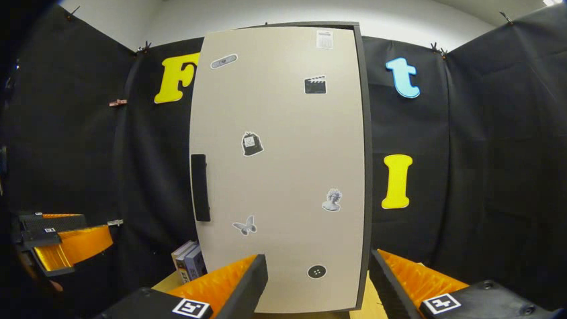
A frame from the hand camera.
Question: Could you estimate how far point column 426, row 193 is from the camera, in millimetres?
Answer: 894mm

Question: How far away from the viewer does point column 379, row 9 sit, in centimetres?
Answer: 99cm

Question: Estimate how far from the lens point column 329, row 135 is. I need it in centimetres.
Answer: 36cm

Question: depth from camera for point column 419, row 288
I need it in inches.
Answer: 3in

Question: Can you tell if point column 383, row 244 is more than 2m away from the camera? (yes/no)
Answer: No

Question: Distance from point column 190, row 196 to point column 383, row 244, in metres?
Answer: 0.97m

